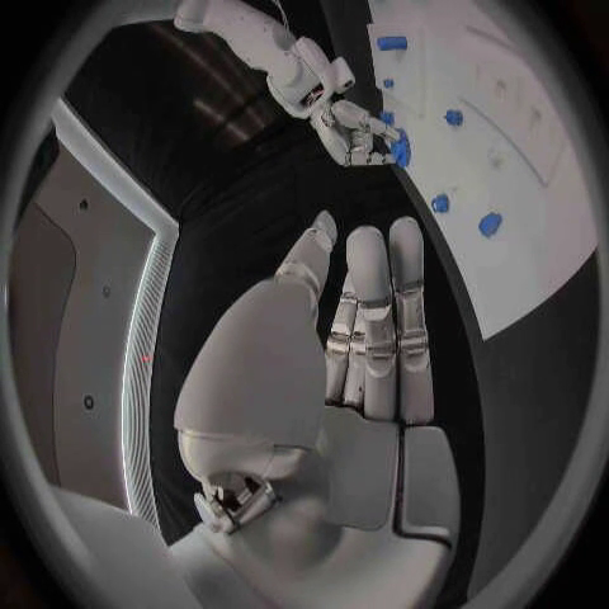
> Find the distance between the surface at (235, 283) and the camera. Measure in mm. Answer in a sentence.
The distance between the lens and the surface at (235, 283) is 878 millimetres.
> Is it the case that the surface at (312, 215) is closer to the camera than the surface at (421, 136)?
nope
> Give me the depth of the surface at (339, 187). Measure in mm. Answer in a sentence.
The surface at (339, 187) is at a depth of 818 millimetres.
